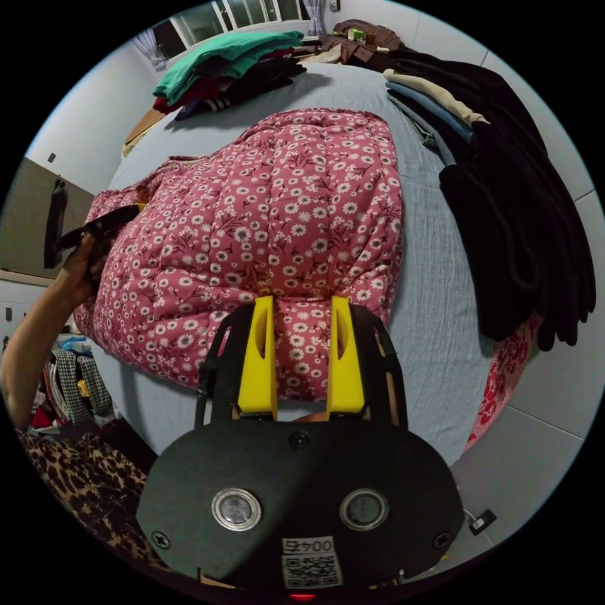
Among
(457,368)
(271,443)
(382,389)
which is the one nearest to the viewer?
(271,443)

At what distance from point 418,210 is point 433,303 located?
0.125m

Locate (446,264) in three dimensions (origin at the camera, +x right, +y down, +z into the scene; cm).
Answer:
(18.4, -5.8, 18.0)

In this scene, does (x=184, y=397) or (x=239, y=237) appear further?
(x=184, y=397)

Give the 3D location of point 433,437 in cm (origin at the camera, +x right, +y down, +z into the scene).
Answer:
(19.0, 18.9, 17.3)

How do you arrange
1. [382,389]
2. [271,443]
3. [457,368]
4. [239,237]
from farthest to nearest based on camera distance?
1. [457,368]
2. [239,237]
3. [382,389]
4. [271,443]

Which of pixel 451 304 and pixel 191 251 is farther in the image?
pixel 451 304

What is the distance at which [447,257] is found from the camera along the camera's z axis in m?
0.180

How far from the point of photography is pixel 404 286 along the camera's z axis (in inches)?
7.20

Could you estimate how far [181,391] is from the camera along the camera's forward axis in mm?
197

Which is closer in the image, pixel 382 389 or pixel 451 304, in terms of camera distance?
pixel 382 389

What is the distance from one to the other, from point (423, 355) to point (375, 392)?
0.535 feet

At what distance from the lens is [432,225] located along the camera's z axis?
18.2 centimetres

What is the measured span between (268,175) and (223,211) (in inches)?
1.92

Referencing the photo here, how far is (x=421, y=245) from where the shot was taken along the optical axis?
0.600 feet

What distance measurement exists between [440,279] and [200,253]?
260 millimetres

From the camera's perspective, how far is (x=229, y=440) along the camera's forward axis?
4.4 centimetres

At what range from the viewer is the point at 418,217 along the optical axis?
0.603 ft

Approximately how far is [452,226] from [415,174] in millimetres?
94

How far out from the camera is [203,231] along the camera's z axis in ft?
0.389

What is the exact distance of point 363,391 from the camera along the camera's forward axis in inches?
2.58

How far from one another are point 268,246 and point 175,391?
0.242 meters

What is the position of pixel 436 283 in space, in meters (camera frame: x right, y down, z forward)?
(0.163, -0.031, 0.180)
